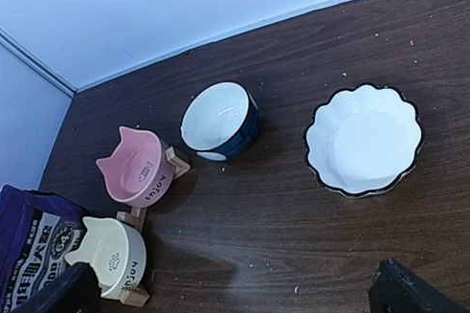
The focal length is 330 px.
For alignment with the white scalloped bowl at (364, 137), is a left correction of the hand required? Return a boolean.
false
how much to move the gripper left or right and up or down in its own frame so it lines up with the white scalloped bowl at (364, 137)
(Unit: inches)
6.3 inches right and 3.6 inches down
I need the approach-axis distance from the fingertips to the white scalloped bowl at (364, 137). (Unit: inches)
10.5 inches
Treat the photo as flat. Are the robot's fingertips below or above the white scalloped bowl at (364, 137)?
below
